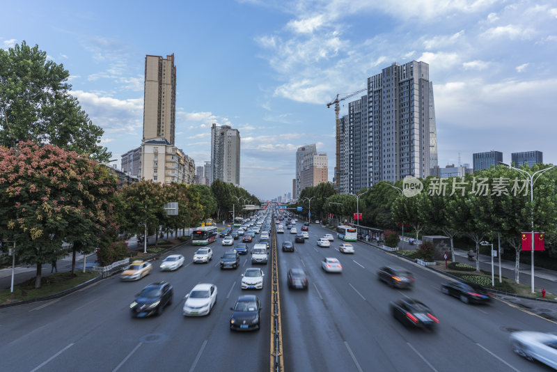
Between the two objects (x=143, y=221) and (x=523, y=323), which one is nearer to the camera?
(x=523, y=323)

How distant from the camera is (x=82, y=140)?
1321 inches

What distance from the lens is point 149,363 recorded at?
39.0ft

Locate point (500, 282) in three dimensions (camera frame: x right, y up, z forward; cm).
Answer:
(1989, -865, 2570)

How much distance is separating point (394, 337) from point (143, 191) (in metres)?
37.0

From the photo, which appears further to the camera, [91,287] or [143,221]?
[143,221]

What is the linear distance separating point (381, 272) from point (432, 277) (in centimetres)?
716

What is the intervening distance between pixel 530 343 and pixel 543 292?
545 inches

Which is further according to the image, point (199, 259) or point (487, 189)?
point (199, 259)

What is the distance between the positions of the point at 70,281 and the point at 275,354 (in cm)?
2302

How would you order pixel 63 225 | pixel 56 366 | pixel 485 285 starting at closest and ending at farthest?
pixel 56 366
pixel 63 225
pixel 485 285

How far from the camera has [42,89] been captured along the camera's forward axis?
32.0 metres

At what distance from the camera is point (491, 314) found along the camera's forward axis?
18.9m

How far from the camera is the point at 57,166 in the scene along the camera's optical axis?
22.7 m

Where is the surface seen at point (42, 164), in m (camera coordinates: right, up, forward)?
(-17.95, 1.62, 21.83)

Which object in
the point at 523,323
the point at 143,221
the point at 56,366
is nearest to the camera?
the point at 56,366

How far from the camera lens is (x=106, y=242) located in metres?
29.8

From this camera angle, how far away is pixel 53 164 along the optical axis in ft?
74.2

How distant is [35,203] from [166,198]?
22785 mm

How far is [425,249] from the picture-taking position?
3569cm

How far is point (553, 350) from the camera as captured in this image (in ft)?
38.7

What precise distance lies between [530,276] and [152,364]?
37.2 metres

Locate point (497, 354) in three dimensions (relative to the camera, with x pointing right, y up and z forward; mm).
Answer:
(10063, -7759, 13172)
